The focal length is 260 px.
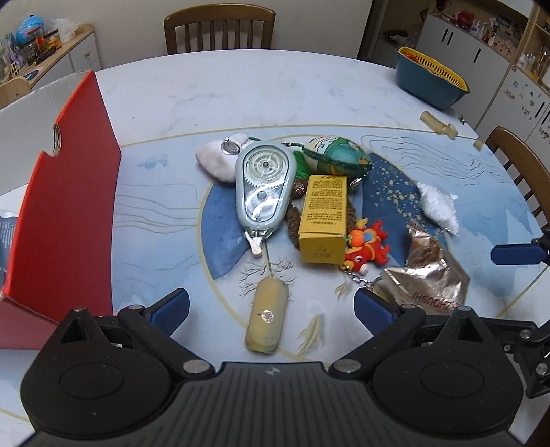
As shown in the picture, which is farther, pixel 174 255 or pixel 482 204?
pixel 482 204

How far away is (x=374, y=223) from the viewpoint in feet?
0.715

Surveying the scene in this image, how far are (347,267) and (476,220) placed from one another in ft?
0.706

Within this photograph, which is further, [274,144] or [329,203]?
[274,144]

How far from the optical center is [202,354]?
0.154m

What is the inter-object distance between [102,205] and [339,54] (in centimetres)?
135.7

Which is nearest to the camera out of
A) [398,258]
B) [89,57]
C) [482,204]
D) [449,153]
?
[398,258]

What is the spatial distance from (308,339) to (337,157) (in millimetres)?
140

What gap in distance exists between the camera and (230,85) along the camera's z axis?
13.54 inches

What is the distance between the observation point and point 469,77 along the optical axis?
132.5 centimetres

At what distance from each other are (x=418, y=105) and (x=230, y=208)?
0.433 metres

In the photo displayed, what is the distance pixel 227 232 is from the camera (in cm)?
20.7

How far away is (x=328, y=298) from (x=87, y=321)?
0.519 feet

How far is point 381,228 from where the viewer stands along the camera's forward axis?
0.227 m

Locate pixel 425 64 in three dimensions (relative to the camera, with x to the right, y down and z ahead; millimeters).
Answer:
(368, -393, 440)

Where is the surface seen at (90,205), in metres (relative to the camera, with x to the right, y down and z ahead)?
(-0.135, -0.018, 0.156)

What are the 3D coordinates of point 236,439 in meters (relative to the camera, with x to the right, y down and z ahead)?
(-0.007, 0.039, 0.035)

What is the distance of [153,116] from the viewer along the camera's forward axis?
0.288m

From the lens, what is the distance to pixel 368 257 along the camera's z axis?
197 millimetres

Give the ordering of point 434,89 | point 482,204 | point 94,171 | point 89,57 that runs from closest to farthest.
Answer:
point 94,171
point 482,204
point 434,89
point 89,57

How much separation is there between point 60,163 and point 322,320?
206 millimetres

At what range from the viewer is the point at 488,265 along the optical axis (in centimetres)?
21.7

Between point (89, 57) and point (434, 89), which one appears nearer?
point (434, 89)
